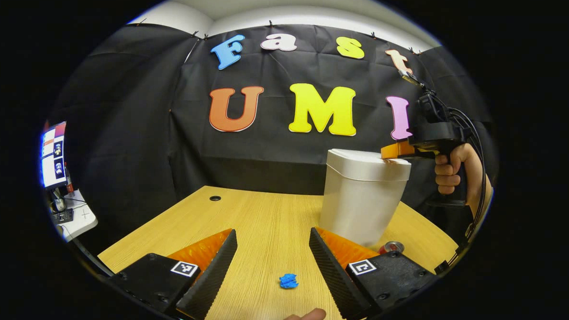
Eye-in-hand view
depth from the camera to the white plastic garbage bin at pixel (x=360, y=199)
263 mm
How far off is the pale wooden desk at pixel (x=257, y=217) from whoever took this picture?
452 mm
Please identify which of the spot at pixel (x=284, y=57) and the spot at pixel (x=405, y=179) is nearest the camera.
the spot at pixel (x=405, y=179)
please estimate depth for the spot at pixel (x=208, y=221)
384 mm
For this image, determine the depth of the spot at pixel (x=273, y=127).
677 mm
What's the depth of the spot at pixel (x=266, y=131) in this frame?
676 mm
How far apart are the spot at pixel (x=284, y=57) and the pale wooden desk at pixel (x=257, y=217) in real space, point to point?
865 mm
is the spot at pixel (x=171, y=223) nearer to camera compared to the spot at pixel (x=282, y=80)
yep
